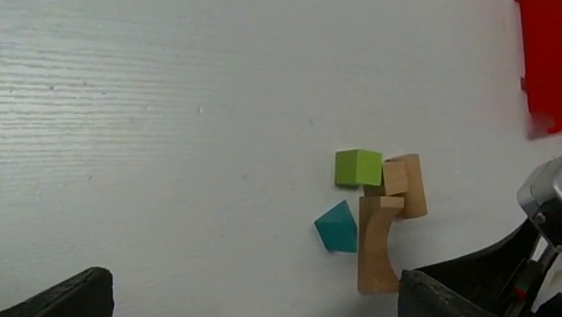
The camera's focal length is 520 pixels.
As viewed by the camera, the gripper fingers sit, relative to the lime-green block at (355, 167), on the left.
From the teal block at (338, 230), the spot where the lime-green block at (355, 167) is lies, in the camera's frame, 1.2 centimetres to the right, 4.6 centimetres up and 0.6 centimetres back.
